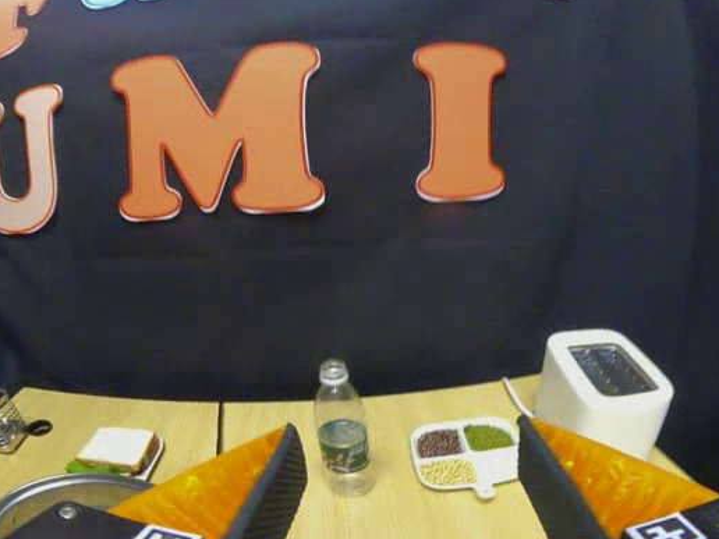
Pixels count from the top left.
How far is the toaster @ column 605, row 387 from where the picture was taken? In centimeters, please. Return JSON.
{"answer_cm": 43.7}
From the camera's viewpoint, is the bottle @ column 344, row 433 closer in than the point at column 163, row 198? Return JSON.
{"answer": true}
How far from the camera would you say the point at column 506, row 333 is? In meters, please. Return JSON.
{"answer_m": 0.831}
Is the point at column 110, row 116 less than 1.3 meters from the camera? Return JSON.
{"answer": true}
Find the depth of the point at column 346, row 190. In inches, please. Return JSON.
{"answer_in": 28.6}
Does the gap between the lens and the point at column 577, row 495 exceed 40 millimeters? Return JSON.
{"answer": true}
